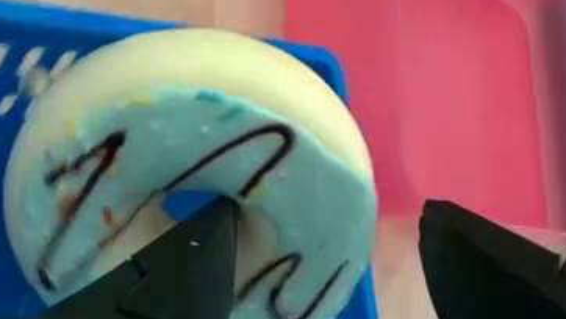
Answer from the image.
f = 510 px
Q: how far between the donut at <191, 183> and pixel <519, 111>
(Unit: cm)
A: 31.5 cm
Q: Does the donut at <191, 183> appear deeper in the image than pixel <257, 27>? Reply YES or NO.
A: NO
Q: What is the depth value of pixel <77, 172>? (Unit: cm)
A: 9.7 cm
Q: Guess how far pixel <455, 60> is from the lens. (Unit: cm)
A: 31.0 cm
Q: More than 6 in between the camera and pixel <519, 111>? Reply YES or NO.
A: YES
